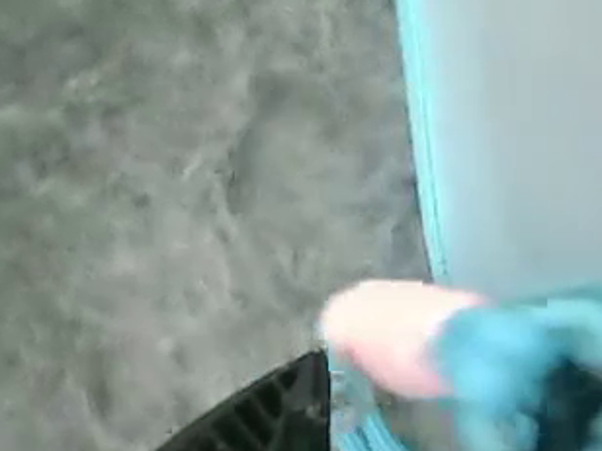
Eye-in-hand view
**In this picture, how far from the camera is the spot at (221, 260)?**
About 0.196 metres

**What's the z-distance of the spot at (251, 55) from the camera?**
About 0.200 metres

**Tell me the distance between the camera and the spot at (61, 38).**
About 0.202 metres

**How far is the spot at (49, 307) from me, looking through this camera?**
About 0.198 metres

